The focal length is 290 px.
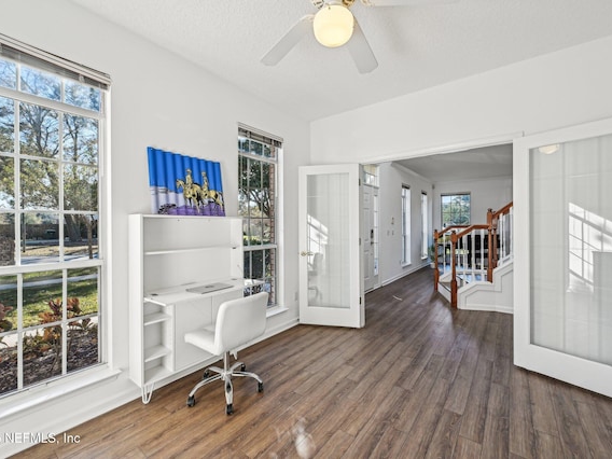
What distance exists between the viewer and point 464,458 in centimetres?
164

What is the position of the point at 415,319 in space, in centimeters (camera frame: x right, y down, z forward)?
(158, 130, 413)

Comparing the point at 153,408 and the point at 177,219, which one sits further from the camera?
the point at 177,219

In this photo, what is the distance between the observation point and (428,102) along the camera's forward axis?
330 cm

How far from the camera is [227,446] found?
1745 mm

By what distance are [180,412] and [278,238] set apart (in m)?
2.15

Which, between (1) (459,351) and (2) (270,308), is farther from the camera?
(2) (270,308)

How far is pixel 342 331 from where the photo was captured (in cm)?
369

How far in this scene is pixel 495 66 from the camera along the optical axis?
283 cm

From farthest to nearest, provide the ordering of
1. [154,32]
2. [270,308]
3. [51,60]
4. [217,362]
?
[270,308] > [217,362] > [154,32] > [51,60]

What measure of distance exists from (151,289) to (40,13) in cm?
203

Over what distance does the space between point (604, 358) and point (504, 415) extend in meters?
1.08

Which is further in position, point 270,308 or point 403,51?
point 270,308

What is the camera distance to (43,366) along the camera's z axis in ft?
6.40

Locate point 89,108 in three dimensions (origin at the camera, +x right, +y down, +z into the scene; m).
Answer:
(-1.60, -0.90, 2.12)

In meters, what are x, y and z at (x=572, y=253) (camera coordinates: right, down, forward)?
(2.30, 0.21, 2.47)

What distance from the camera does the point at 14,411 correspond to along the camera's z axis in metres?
1.71

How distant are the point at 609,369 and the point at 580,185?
1.47 metres

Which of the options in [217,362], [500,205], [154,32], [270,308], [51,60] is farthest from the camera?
[500,205]

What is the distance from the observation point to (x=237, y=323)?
2.07m

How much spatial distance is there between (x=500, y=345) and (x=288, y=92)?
3.75 meters

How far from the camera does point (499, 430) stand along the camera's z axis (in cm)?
187

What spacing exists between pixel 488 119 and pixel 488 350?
2438 mm
